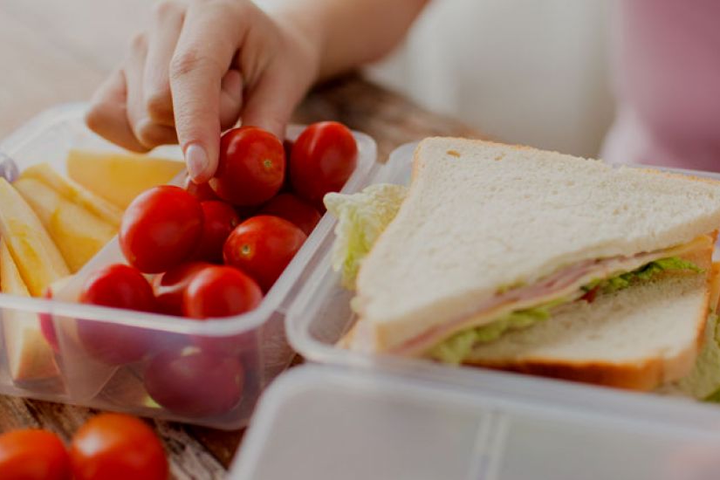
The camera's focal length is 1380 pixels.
- Depth check: is the point at column 202, row 325 in front of the pile of tomatoes at pixel column 213, row 260 from the camera's point of view?
= yes
- Depth check: is the point at column 364, row 386 in front of the white bread slice at pixel column 516, row 229 from the camera's point of view?
= yes
- Estimate the real-world distance between the white bread slice at pixel column 516, row 229 and the pile of tomatoes at pixel column 213, row 260. (in mm) Digits only.
= 113
- Determine whether the ham slice at pixel column 542, row 294 is located at a distance greater than 500 millimetres from the camera.
= no
- What's the as-the-crow-flies distance from the ham slice at pixel column 542, row 294 to the point at column 619, row 255, in mm? Digits only.
= 34
- Could you estimate how far the sandwich at pixel column 537, row 266 is from the camera, in mm? Digits only.
= 417
- Estimate the distance that separates the sandwich at pixel column 537, row 266 and the point at column 364, row 386. (in mm) Digits only.
= 74
